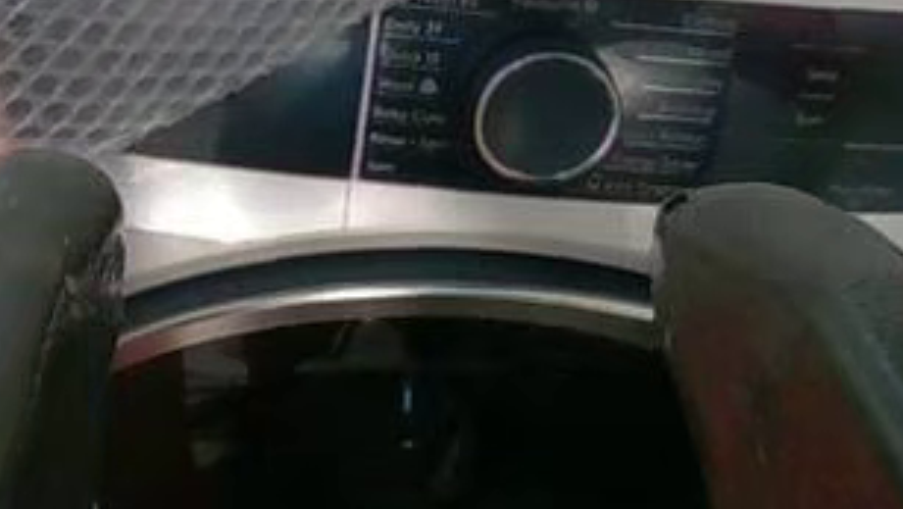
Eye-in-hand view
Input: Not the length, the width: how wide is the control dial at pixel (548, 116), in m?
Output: My estimate is 0.049 meters.
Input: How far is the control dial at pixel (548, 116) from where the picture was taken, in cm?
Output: Maybe 39.8 centimeters.
